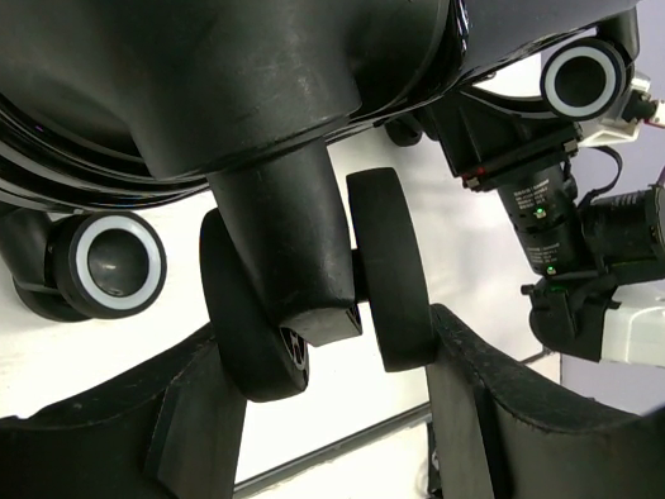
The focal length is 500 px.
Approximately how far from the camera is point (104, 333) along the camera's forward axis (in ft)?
0.942

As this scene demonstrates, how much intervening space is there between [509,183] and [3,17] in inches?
14.66

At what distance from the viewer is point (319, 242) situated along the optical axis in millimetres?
98

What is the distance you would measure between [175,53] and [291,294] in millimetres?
47

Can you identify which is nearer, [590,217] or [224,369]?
[224,369]

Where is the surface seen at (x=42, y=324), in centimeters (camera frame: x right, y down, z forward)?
(-15.1, 3.9, 26.4)

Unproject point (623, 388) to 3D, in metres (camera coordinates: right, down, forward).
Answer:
(0.450, 0.214, 0.733)

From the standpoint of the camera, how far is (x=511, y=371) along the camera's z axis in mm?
88

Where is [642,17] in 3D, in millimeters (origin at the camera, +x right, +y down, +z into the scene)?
(463, -347, 711)

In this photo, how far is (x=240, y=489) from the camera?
35.6 cm

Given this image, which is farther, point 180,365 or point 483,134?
point 483,134

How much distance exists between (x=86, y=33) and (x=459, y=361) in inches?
3.45

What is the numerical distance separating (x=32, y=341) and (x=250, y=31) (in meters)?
0.244

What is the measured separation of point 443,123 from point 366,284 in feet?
1.056

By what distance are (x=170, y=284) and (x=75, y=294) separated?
0.271 feet

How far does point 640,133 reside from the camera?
2.338ft

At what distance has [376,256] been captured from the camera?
0.367 ft

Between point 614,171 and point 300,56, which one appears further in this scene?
point 614,171

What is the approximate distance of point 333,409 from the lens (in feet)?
1.400

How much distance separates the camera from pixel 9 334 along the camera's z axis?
253 mm

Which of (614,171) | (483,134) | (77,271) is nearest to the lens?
(77,271)

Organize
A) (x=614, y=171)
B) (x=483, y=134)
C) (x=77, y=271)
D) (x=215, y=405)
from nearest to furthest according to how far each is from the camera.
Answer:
(x=215, y=405) → (x=77, y=271) → (x=483, y=134) → (x=614, y=171)

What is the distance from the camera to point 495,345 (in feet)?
2.133
